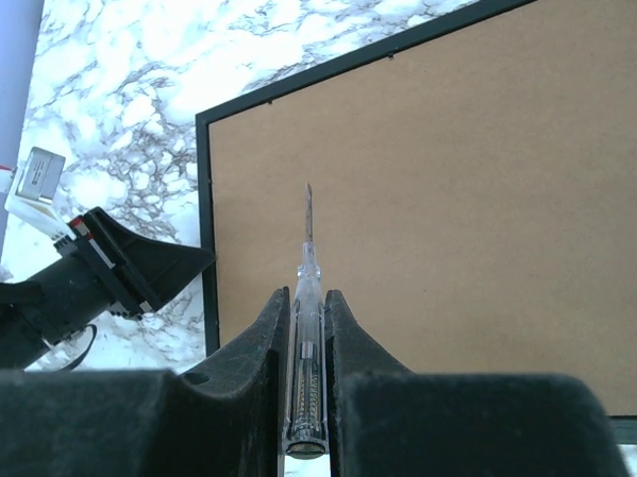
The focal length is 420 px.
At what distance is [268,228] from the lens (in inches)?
15.92

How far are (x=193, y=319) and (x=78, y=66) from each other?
44.1cm

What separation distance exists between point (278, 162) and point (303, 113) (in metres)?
0.053

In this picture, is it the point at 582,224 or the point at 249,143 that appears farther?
the point at 249,143

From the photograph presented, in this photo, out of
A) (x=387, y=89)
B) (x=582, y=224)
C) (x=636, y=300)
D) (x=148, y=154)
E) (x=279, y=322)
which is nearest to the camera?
(x=279, y=322)

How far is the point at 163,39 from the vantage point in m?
0.537

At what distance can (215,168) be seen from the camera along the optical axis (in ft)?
1.465

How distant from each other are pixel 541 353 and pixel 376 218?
0.161m

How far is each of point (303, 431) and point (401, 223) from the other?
0.267m

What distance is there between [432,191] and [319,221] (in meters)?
0.103

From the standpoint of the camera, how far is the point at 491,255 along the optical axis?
31.1 centimetres

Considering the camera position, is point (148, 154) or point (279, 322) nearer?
point (279, 322)

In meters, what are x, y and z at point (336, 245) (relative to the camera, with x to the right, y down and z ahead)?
(0.016, 0.007, 0.368)

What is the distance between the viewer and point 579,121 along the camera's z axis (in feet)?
0.990

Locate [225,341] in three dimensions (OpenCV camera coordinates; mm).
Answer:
(-90, 101, 407)

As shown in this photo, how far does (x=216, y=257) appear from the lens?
0.428 meters

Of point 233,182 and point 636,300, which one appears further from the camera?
point 233,182

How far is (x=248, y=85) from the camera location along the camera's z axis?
0.458 metres

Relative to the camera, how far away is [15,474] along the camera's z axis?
1.17 inches

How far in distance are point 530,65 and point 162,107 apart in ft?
1.343

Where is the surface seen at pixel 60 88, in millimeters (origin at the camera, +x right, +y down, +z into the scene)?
(-388, -225, 632)

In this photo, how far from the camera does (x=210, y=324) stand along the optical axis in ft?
1.368

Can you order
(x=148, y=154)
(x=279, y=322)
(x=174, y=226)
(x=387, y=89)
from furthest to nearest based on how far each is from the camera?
(x=148, y=154)
(x=174, y=226)
(x=387, y=89)
(x=279, y=322)
